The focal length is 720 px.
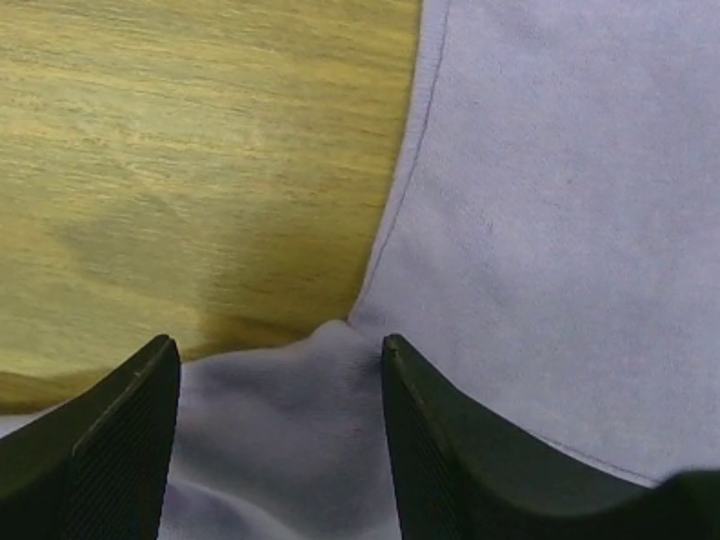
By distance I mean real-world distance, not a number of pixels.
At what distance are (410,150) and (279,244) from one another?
0.036 meters

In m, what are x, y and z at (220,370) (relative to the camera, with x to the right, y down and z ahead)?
(-0.032, 0.023, 0.162)

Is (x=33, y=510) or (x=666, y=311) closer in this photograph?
(x=33, y=510)

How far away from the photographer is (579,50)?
0.498 feet

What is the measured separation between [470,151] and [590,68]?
0.098ft

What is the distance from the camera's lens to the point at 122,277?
16.2cm

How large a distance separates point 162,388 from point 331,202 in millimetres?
56

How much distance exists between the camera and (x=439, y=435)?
0.093 meters

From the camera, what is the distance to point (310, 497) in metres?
0.165

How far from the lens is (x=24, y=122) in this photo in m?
0.156

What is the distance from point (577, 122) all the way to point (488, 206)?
25mm

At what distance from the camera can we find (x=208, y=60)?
0.502 ft

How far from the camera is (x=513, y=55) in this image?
0.152 meters

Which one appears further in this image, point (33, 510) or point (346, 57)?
point (346, 57)

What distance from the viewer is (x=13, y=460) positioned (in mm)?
82

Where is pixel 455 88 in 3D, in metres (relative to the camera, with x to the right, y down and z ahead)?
(0.020, -0.039, 0.153)

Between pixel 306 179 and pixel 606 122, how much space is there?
6.5 cm

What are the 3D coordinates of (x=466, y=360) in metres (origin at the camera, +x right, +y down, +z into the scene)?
(0.024, 0.020, 0.163)

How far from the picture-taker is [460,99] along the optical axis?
0.154 metres

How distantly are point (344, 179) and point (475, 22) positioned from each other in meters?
0.043
